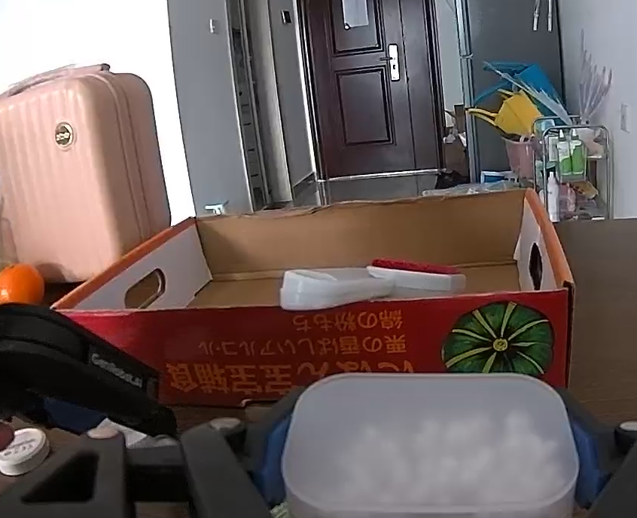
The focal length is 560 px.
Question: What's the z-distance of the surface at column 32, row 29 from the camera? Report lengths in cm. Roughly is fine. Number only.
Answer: 286

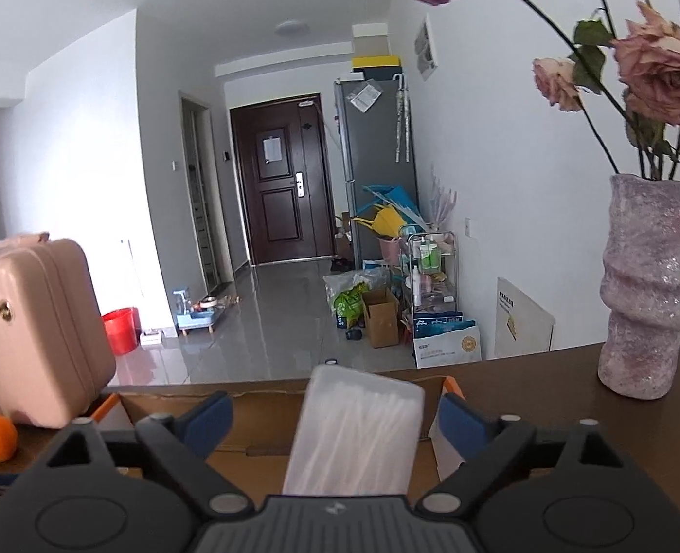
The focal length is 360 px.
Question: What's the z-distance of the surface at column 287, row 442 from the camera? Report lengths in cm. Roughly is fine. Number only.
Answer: 31

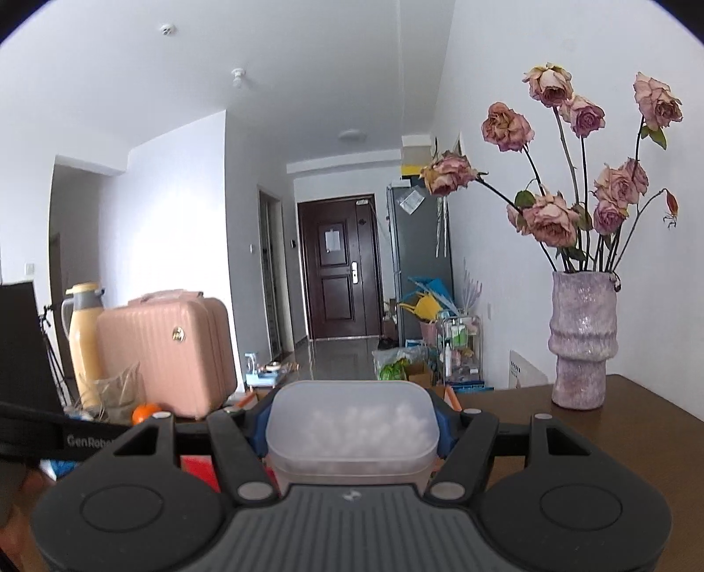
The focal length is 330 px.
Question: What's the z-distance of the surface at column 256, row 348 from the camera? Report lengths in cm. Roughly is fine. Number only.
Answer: 333

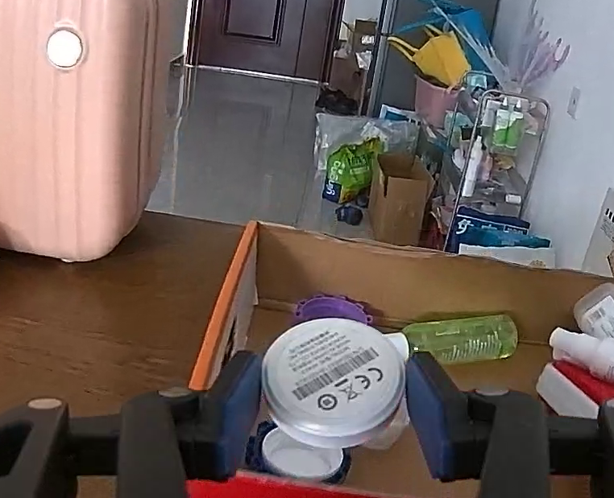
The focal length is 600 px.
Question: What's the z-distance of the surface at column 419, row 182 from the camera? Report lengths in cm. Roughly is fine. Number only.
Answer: 220

